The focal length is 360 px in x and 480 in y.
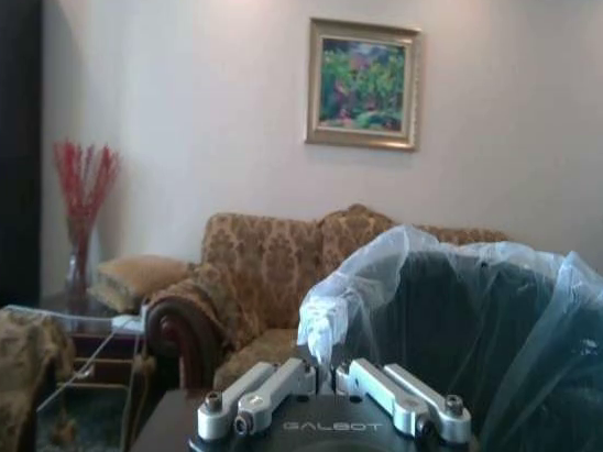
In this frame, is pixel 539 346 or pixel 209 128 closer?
pixel 539 346

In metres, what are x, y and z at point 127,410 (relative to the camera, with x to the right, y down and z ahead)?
(-0.807, 0.640, 1.639)

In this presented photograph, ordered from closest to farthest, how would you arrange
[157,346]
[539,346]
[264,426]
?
[264,426]
[539,346]
[157,346]

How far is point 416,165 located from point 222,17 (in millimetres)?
1591

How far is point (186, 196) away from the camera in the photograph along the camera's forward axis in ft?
8.240

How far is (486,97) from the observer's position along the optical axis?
2651 mm

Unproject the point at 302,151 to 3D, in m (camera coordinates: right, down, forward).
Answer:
(0.003, -0.400, 2.566)

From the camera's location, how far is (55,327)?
45.65 inches

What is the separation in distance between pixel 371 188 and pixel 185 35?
60.57 inches

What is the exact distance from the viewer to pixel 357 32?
256.2cm

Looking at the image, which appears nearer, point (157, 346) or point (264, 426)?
point (264, 426)

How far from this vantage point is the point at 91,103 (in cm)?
248.8

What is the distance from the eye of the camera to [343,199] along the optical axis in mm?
2586

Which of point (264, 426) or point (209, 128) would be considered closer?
point (264, 426)

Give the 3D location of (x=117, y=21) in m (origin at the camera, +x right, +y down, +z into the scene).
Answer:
(-1.278, -1.064, 2.499)

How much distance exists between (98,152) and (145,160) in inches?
12.21

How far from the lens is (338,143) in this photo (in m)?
2.581

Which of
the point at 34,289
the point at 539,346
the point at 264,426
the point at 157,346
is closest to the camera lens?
the point at 264,426

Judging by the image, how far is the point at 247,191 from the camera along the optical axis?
99.95 inches

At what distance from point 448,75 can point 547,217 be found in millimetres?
1093

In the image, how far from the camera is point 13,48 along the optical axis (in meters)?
2.179

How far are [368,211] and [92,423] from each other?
6.122 feet

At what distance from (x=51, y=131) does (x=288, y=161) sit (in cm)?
164.4
